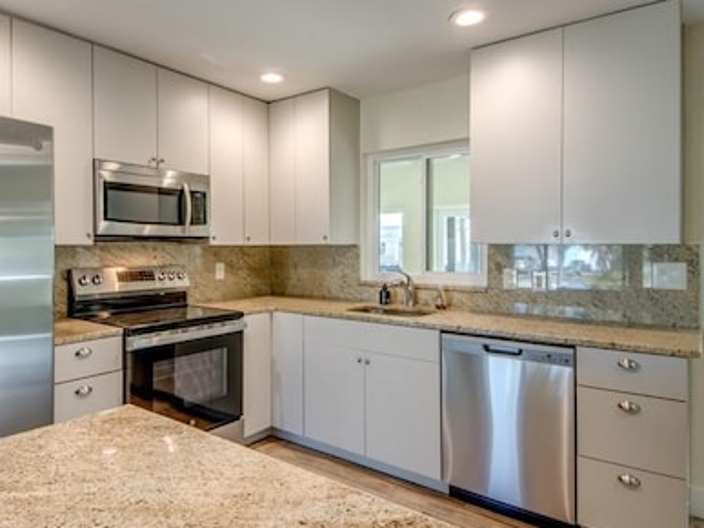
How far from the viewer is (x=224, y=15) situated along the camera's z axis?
7.30ft

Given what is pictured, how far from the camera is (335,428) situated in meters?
3.08

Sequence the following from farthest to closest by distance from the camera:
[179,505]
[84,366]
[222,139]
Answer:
[222,139] > [84,366] > [179,505]

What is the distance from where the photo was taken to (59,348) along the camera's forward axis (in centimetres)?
209

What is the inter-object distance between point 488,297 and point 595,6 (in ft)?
5.40

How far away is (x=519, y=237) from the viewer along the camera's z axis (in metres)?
2.65

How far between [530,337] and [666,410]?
57cm

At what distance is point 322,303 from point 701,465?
2.29 m

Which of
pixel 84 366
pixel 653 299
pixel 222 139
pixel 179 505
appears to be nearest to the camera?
pixel 179 505

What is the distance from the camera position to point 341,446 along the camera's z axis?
3.06m

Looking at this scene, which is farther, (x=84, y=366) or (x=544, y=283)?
(x=544, y=283)

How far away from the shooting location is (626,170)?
238cm

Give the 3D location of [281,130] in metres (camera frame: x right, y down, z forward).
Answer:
(-0.54, -1.00, 3.57)

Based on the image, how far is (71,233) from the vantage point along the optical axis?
2.41 metres

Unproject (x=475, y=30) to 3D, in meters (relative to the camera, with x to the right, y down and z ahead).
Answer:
(0.62, -1.19, 2.49)

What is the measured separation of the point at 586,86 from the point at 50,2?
8.30 ft

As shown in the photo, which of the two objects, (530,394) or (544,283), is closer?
(530,394)

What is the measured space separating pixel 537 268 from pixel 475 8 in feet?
4.86

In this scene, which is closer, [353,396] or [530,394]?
[530,394]

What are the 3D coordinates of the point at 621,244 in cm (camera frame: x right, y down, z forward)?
(136, -10, 261)

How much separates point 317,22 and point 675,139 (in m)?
1.72

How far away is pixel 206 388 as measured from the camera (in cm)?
281

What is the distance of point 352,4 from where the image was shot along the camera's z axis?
216 cm
